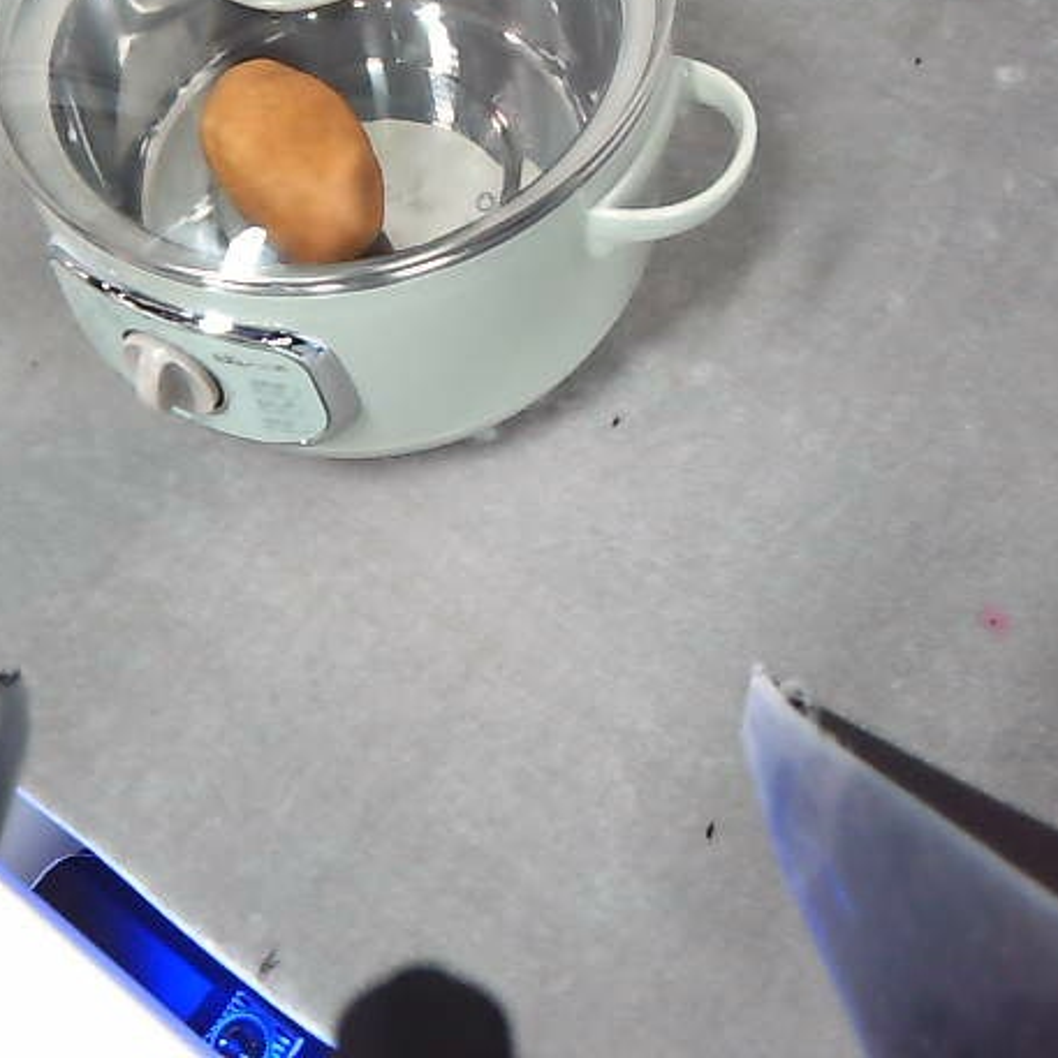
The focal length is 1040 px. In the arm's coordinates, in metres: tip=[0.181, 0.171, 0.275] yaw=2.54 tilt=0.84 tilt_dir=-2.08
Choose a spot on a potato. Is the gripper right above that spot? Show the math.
Potato: at (285, 144)
Going straight down, the gripper lands at: (471, 906)
Error right in the picture: about -0.060 m
Error up in the picture: about 0.243 m
Picture right, in the arm's axes = (cos(yaw), sin(yaw)) = (cos(2.54), sin(2.54)) = (-0.824, 0.566)
Picture up, in the arm's axes = (-sin(yaw), cos(yaw)) = (-0.566, -0.824)
Move = error right * picture right + error up * picture up = -0.060 * (-0.824, 0.566) + 0.243 * (-0.566, -0.824) = (-0.088, -0.234) m
Target = tip + move = (0.181, 0.171) + (-0.088, -0.234) = (0.093, -0.063) m
Length of the move = sqrt((-0.088)^2 + (-0.234)^2) = 0.250 m
Lined up (within 0.02 m)? 0.250 >= 0.02, so no
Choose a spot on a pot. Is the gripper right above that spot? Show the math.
Pot: at (512, 79)
Going straight down, the gripper lands at: (471, 906)
Error right in the picture: about 0.024 m
Error up in the picture: about 0.331 m
Picture right, in the arm's axes = (cos(yaw), sin(yaw)) = (cos(2.54), sin(2.54)) = (-0.824, 0.566)
Picture up, in the arm's axes = (-sin(yaw), cos(yaw)) = (-0.566, -0.824)
Move = error right * picture right + error up * picture up = 0.024 * (-0.824, 0.566) + 0.331 * (-0.566, -0.824) = (-0.207, -0.259) m
Target = tip + move = (0.181, 0.171) + (-0.207, -0.259) = (-0.026, -0.088) m
Length of the move = sqrt((-0.207)^2 + (-0.259)^2) = 0.332 m
Lined up (within 0.02 m)? 0.332 >= 0.02, so no
